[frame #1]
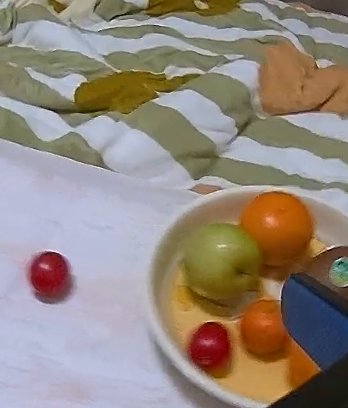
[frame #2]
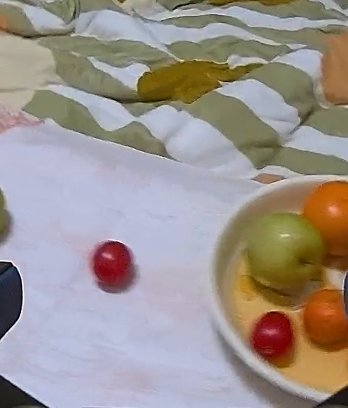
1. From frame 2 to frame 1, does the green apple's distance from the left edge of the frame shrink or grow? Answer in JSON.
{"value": "shrink"}
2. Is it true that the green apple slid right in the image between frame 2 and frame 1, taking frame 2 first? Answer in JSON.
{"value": "no"}
